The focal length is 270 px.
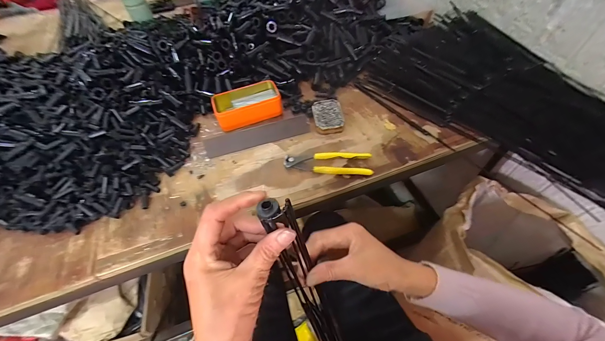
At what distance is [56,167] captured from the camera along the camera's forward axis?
48.7 centimetres

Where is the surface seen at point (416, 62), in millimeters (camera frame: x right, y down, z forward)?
(262, -247, 609)

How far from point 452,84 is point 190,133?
56.1cm

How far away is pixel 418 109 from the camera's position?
57.6 centimetres

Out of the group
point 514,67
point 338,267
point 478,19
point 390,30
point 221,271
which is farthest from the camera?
point 390,30

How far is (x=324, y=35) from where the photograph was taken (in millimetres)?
679

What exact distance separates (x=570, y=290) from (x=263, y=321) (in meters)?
0.699

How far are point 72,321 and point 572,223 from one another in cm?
129.3

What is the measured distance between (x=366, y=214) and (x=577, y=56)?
840mm

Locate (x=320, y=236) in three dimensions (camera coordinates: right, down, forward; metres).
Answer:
(0.021, 0.076, 0.307)

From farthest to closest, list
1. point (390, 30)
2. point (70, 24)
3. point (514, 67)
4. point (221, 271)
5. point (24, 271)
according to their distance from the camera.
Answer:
point (70, 24) > point (390, 30) > point (514, 67) > point (24, 271) > point (221, 271)

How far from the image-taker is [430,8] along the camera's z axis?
28.75 inches

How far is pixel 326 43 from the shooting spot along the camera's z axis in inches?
26.62

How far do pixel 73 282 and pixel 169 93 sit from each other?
0.405m

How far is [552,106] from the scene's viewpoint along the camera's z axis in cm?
48.6

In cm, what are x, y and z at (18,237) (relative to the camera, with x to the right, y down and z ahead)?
(-48.8, 11.5, 45.6)

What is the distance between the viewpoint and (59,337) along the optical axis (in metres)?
0.776

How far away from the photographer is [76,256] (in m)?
0.435

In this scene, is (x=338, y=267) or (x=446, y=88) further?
(x=446, y=88)

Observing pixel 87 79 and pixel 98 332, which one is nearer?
pixel 87 79

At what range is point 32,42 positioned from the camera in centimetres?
85.0

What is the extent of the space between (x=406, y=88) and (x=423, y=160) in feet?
0.648

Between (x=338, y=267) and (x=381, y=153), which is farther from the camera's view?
(x=381, y=153)
